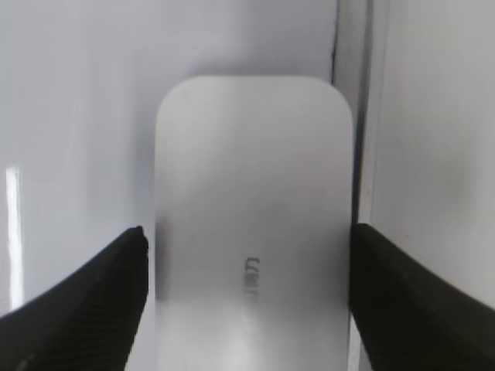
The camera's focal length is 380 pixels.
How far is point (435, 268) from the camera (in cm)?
15.5
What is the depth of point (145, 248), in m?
0.117
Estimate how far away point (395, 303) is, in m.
0.088
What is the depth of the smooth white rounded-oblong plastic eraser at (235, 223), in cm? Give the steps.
Actual size ≈ 5.9 cm
Edge pixels: (155, 223), (350, 223)
Size in the image = 350 − 155 = 195 px
Distance = focal length × actual size / size in the image = 380 × 5.9 / 195 = 11.5 cm
